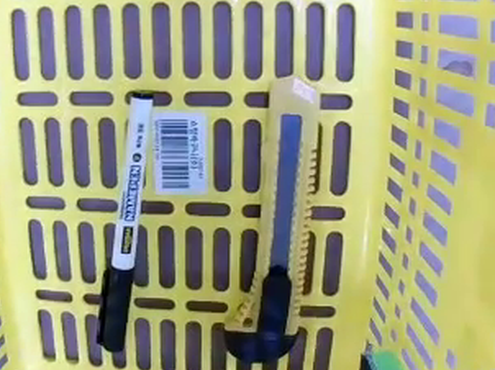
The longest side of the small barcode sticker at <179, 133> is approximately 4cm.
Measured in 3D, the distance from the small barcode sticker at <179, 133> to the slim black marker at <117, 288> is 9cm.
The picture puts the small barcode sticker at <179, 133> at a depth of 28cm.
